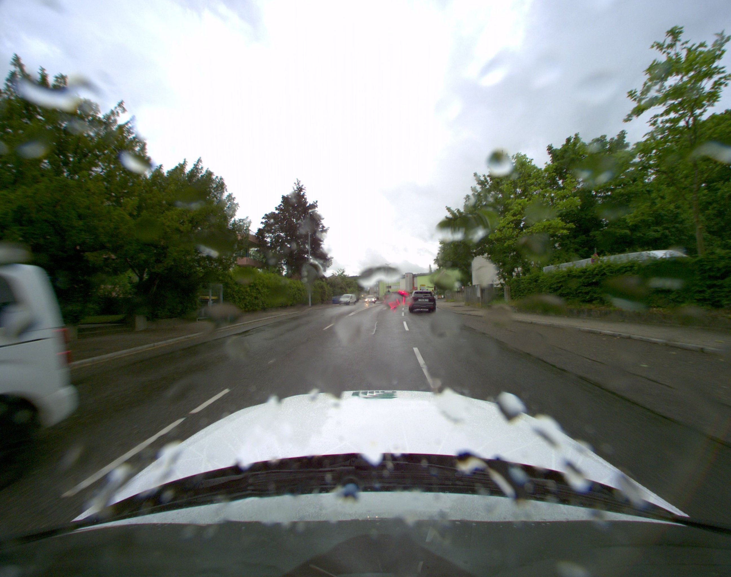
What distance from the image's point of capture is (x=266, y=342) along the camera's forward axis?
8.45 metres

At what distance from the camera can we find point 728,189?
1899 cm

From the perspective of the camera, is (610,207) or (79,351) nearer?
(79,351)

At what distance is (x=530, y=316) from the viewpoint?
1288 cm

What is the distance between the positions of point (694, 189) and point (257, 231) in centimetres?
3419

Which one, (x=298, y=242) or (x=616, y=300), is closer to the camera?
(x=616, y=300)

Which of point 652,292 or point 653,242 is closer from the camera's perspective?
point 652,292

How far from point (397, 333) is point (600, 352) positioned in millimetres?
5416

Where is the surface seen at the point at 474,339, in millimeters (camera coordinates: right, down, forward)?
(3084, 1550, 8117)

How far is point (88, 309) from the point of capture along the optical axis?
9.71 feet

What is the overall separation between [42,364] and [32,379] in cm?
15

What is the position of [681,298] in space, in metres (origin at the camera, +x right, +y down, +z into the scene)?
(9.69, 0.35, 8.53)

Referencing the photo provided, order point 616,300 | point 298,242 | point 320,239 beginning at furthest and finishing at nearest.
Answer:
point 320,239
point 298,242
point 616,300

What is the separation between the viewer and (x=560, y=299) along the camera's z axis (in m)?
13.6

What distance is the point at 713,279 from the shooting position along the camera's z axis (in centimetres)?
771

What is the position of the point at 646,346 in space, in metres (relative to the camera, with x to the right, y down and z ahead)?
(6.57, 1.40, 6.52)

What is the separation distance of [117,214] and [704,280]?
16.8 meters

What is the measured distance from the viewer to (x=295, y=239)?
35.7 meters

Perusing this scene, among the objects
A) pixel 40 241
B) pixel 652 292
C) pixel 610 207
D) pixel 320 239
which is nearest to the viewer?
pixel 40 241

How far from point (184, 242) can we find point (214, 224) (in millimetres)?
1251

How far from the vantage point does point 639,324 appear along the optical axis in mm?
8888

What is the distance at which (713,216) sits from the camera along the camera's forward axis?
66.8ft

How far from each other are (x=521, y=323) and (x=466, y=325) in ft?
7.46
